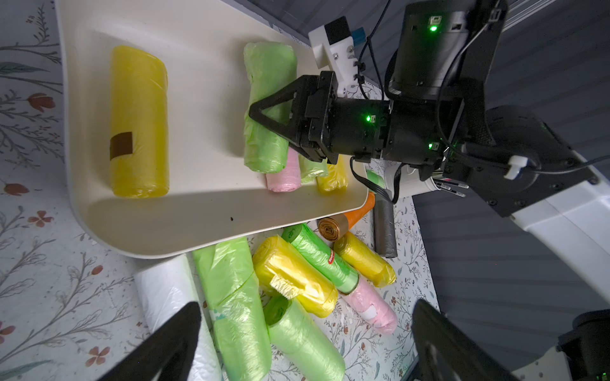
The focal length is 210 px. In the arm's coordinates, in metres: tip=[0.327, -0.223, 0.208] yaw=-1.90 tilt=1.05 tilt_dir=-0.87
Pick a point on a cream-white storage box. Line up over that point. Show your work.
Cream-white storage box: pixel (204, 115)
Where the gripper would land: (195, 294)
Gap right in the picture ≈ -0.018 m (as if seen from straight overhead; perspective puts the point's pixel right of the landing spot)
Gap up in the picture ≈ 0.199 m
Picture right, in the arm's axes = (cos(yaw), sin(yaw)) = (cos(-1.90), sin(-1.90)) = (-0.323, -0.946)
Picture up, in the arm's axes = (-sin(yaw), cos(yaw)) = (0.946, -0.323)
Move = gap right * picture right + gap up * picture up = -0.018 * (-0.323, -0.946) + 0.199 * (0.946, -0.323) = (0.194, -0.047) m
Target = tip + move = (0.327, -0.223) + (0.194, -0.047) = (0.521, -0.270) m
Distance to move = sqrt(0.194^2 + (-0.047)^2) = 0.200 m
Lined up before moving (within 0.02 m)? 0.200 >= 0.02, so no
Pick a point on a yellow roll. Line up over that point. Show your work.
Yellow roll: pixel (138, 121)
Where the gripper would land: (195, 294)
Gap right in the picture ≈ -0.078 m
Gap up in the picture ≈ 0.135 m
Picture right, in the arm's axes = (cos(yaw), sin(yaw)) = (cos(-1.90), sin(-1.90)) = (-0.323, -0.946)
Picture up, in the arm's axes = (-sin(yaw), cos(yaw)) = (0.946, -0.323)
Move = gap right * picture right + gap up * picture up = -0.078 * (-0.323, -0.946) + 0.135 * (0.946, -0.323) = (0.153, 0.030) m
Target = tip + move = (0.327, -0.223) + (0.153, 0.030) = (0.480, -0.193) m
Distance to move = sqrt(0.153^2 + 0.030^2) = 0.156 m
Lined up before moving (within 0.02 m)? 0.156 >= 0.02, so no
